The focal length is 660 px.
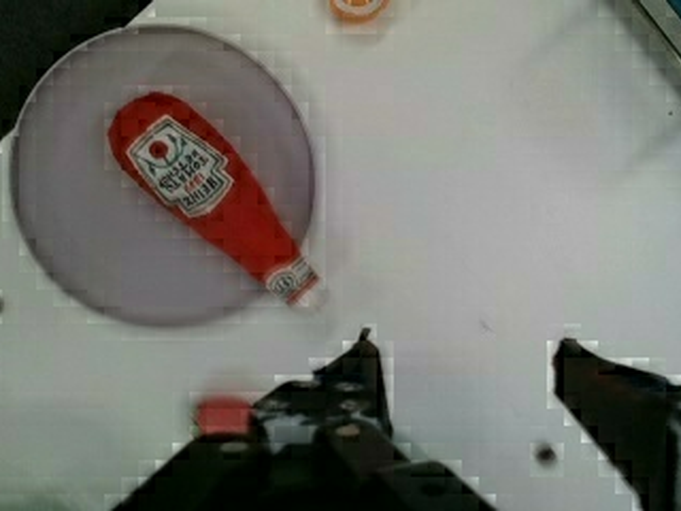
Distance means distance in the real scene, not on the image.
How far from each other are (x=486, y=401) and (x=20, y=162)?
16.52 inches

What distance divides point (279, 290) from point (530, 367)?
21.6 cm

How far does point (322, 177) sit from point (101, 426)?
273 millimetres

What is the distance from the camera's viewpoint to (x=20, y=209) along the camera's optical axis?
20.86 inches

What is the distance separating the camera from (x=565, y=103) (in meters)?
0.537

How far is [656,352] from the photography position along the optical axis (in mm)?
540

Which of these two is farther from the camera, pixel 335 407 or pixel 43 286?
pixel 43 286

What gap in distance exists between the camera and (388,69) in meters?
0.541

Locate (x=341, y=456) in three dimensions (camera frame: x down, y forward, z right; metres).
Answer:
(0.031, 0.101, 0.000)

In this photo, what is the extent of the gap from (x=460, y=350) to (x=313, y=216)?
0.164 m

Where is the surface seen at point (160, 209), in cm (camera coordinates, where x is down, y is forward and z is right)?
(-3.7, 53.9, -14.7)

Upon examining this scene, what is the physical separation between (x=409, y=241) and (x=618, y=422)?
0.396 meters

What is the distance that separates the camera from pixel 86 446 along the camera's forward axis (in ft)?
1.773

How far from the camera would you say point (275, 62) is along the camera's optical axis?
0.535 metres

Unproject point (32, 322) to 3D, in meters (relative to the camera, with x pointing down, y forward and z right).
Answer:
(0.055, 0.540, -0.251)

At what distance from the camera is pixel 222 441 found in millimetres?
105

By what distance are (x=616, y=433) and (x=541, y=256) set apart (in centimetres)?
40.9

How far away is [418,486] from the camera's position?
8.5cm

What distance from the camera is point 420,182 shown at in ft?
1.775

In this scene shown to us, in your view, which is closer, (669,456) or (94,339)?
(669,456)
